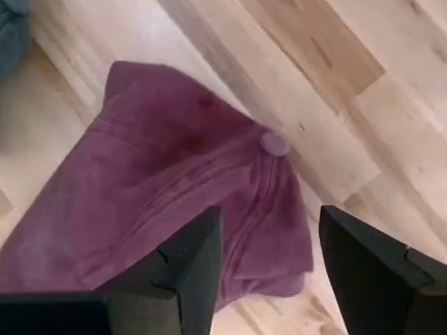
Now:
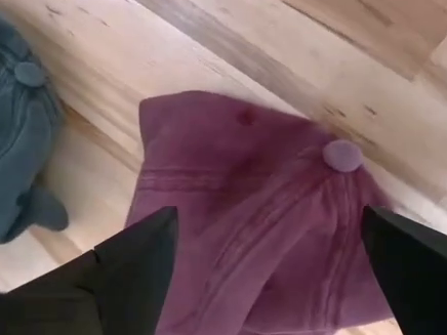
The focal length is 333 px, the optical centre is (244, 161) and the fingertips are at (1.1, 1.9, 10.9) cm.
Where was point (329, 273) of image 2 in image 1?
[241, 228]
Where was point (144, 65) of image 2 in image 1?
[127, 33]
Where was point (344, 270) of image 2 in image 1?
[252, 229]
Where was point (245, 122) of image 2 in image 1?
[203, 105]
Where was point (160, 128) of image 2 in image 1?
[129, 85]
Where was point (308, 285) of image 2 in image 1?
[223, 233]
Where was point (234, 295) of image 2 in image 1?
[156, 230]
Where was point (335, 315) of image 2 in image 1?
[237, 262]
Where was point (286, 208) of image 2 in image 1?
[221, 170]
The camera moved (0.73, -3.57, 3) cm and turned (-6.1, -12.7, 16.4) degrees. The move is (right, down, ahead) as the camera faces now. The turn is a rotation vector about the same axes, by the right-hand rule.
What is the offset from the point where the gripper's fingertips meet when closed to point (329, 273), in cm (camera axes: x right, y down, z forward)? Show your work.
Same point in image 1: (241, 228)
Lens distortion: small
Corrected for the turn = (241, 228) rotated by (6.1, 12.7, -16.4) degrees = (329, 181)
Parallax in y = 181 − 273 = -92 px
Pixels from centre = 181 − 161 = 20 px
Depth = (focal length × move down − pixels from centre × move ahead) / parallax = (333 × (-3.57) − 20 × 3) / (-92) = (-1188.81 − 60) / (-92) = -1248.81 / (-92) = 13.6 cm
Right of the camera = (x − centre x) × depth / focal length = (329 − 244) × 13.6 / 333 = 3.5 cm
Down from the camera = (y − centre y) × depth / focal length = (273 − 161) × 13.6 / 333 = 4.6 cm
Offset = (right, down, depth) − fingertips = (3.5, 4.6, 13.6) − (1.1, 1.9, 10.9) = (2.4, 2.7, 2.7) cm
Is that point where the fingertips would close? no
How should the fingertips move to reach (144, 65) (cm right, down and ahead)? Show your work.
Same point in image 1: (127, 33)
Lens distortion: small
Corrected for the turn = (127, 33) rotated by (6.1, 12.7, -16.4) degrees = (166, 28)
Parallax in y = 28 − 65 = -37 px
Pixels from centre = 28 − 161 = -133 px
Depth = (focal length × move down − pixels from centre × move ahead) / parallax = (333 × (-3.57) − (-133) × 3) / (-37) = (-1188.81 − (-399)) / (-37) = -789.81 / (-37) = 21.3 cm
Right of the camera = (x − centre x) × depth / focal length = (144 − 244) × 21.3 / 333 = -6.4 cm
Down from the camera = (y − centre y) × depth / focal length = (65 − 161) × 21.3 / 333 = -6.1 cm
Offset = (right, down, depth) − fingertips = (-6.4, -6.1, 21.3) − (1.1, 1.9, 10.9) = (-7.5, -8.0, 10.4) cm
Is that point where the fingertips would close? no
